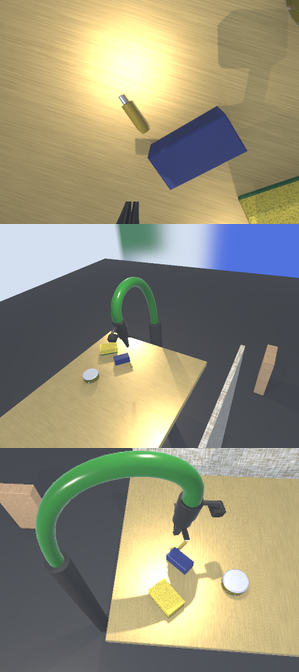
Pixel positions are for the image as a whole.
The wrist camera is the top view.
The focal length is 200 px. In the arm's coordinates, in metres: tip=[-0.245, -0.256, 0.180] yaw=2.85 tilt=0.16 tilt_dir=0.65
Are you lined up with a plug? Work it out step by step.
Plug: at (133, 115)
Where the gripper would land: (149, 145)
Offset right in the picture: about -0.016 m
Offset up in the picture: about 0.040 m
Picture right, in the arm's axes = (cos(yaw), sin(yaw)) = (cos(2.85), sin(2.85)) = (-0.958, 0.287)
Picture up, in the arm's axes = (-sin(yaw), cos(yaw)) = (-0.287, -0.958)
Move = offset right * picture right + offset up * picture up = -0.016 * (-0.958, 0.287) + 0.040 * (-0.287, -0.958) = (0.004, -0.043) m
New position = tip + move = (-0.245, -0.256) + (0.004, -0.043) = (-0.241, -0.299) m
Distance to move = sqrt(0.004^2 + (-0.043)^2) = 0.043 m
Lined up (within 0.02 m)? 0.043 >= 0.02, so no
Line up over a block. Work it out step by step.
Block: at (196, 148)
Where the gripper would land: (149, 145)
Offset right in the picture: about 0.050 m
Offset up in the picture: about 0.016 m
Picture right, in the arm's axes = (cos(yaw), sin(yaw)) = (cos(2.85), sin(2.85)) = (-0.958, 0.287)
Picture up, in the arm's axes = (-sin(yaw), cos(yaw)) = (-0.287, -0.958)
Move = offset right * picture right + offset up * picture up = 0.050 * (-0.958, 0.287) + 0.016 * (-0.287, -0.958) = (-0.052, -0.001) m
New position = tip + move = (-0.245, -0.256) + (-0.052, -0.001) = (-0.297, -0.257) m
Distance to move = sqrt((-0.052)^2 + (-0.001)^2) = 0.052 m
Lined up already (within 0.02 m)? 0.052 >= 0.02, so no
